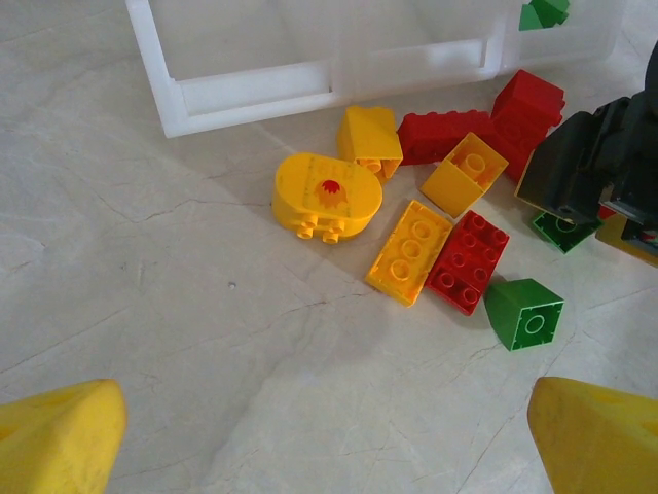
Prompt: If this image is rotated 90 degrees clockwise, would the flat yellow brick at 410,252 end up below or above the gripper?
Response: below

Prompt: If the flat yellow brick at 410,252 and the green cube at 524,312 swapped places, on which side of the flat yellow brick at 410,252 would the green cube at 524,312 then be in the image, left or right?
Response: left

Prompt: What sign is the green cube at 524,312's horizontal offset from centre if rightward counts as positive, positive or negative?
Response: positive

